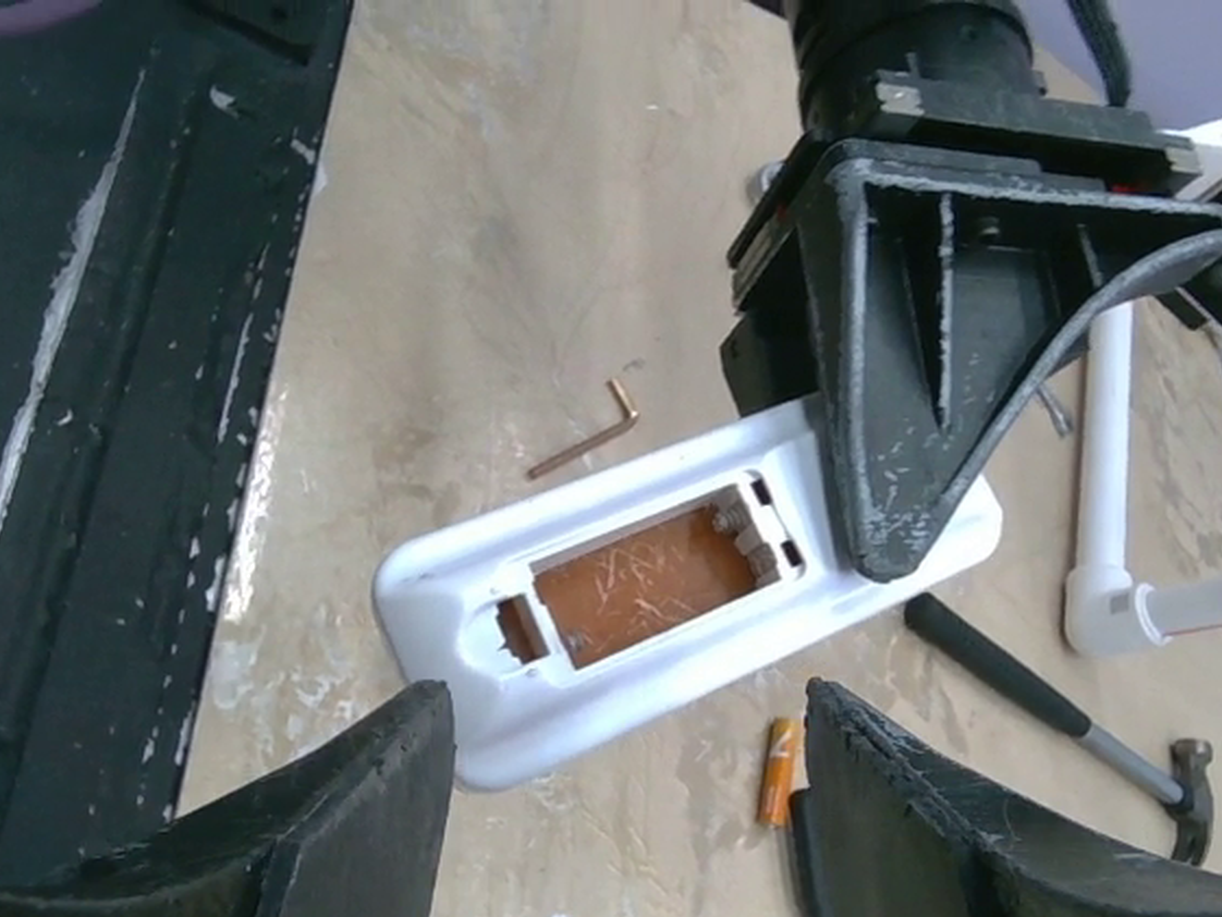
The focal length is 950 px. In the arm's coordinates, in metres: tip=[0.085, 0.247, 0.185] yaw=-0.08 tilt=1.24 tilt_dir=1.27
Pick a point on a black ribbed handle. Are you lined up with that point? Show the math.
Black ribbed handle: at (935, 621)
Spot straight below the gripper: (561, 724)
Error right in the picture ~ 0.268 m
Error up in the picture ~ 0.093 m
Picture right, in the arm's axes = (cos(yaw), sin(yaw)) = (cos(-0.08), sin(-0.08)) = (0.997, -0.080)
Picture up, in the arm's axes = (-sin(yaw), cos(yaw)) = (0.080, 0.997)
Move = error right * picture right + error up * picture up = 0.268 * (0.997, -0.080) + 0.093 * (0.080, 0.997) = (0.275, 0.071) m
Target = tip + move = (0.085, 0.247) + (0.275, 0.071) = (0.360, 0.318) m
Distance to move = sqrt(0.275**2 + 0.071**2) = 0.284 m
Lined up (within 0.02 m)? 0.284 >= 0.02, so no
